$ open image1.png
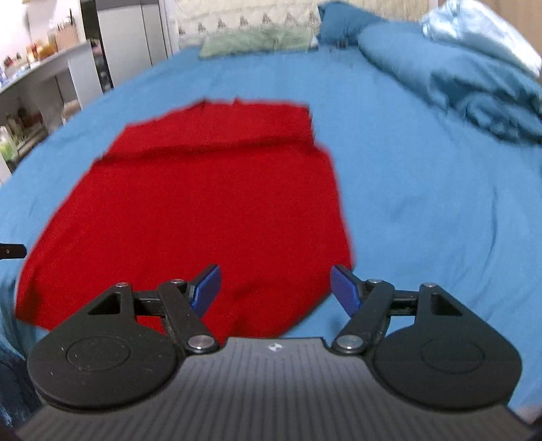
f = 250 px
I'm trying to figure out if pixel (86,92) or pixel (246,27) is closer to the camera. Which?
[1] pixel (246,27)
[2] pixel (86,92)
[2] pixel (86,92)
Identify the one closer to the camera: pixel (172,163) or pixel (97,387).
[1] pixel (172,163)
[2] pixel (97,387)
[2] pixel (97,387)
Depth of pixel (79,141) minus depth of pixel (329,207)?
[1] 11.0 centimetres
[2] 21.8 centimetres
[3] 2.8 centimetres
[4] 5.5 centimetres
[2] 21.8 centimetres
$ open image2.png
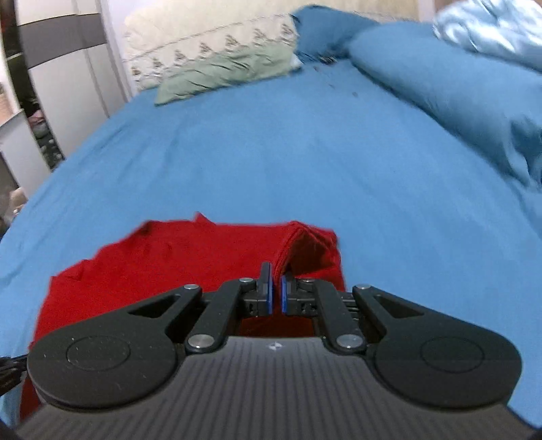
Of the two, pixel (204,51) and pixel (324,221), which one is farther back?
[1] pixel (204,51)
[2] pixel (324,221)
[1] pixel (204,51)
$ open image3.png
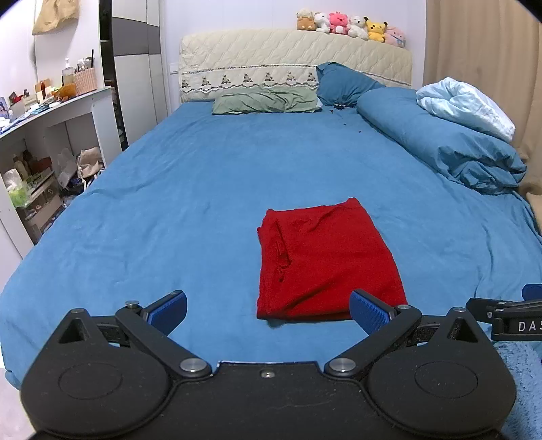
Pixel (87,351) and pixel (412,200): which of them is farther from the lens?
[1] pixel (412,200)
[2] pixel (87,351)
[1] pixel (412,200)
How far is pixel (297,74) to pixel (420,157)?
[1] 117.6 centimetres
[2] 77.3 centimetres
[1] 117.6 centimetres
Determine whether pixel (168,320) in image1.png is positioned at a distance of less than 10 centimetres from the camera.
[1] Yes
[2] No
[1] Yes
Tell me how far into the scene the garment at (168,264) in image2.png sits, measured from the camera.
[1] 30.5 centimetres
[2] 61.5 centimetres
[1] 30.5 centimetres
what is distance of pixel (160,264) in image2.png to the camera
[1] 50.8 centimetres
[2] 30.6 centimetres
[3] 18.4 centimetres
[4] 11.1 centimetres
[2] 30.6 centimetres
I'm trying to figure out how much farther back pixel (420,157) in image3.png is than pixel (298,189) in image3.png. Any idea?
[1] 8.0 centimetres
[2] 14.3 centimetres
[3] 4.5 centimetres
[2] 14.3 centimetres
